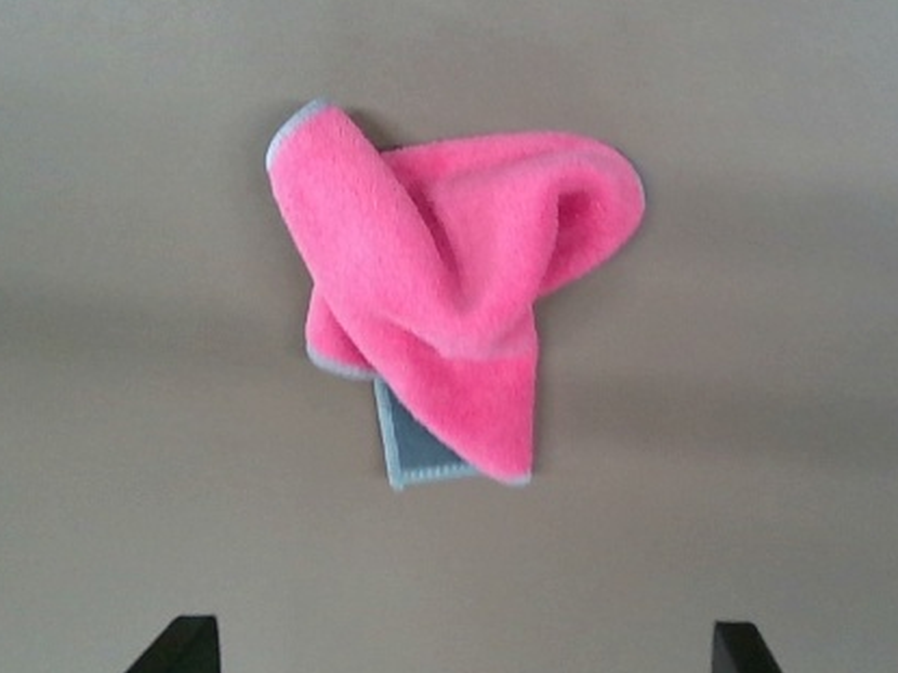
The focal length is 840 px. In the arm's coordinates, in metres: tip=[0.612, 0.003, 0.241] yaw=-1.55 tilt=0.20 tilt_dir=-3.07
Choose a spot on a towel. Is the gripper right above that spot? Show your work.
Towel: at (449, 288)
Spot straight below the gripper: (492, 347)
Error right in the picture ≈ -0.017 m
Error up in the picture ≈ 0.023 m
Picture right, in the arm's axes = (cos(yaw), sin(yaw)) = (cos(-1.55), sin(-1.55)) = (0.021, -1.000)
Picture up, in the arm's axes = (-sin(yaw), cos(yaw)) = (1.000, 0.021)
Move = error right × picture right + error up × picture up = -0.017 × (0.021, -1.000) + 0.023 × (1.000, 0.021) = (0.023, 0.017) m
Target = tip + move = (0.612, 0.003) + (0.023, 0.017) = (0.635, 0.020) m
Distance to move = √(0.023² + 0.017²) = 0.029 m
Lined up (within 0.02 m)? 0.029 ≥ 0.02, so no
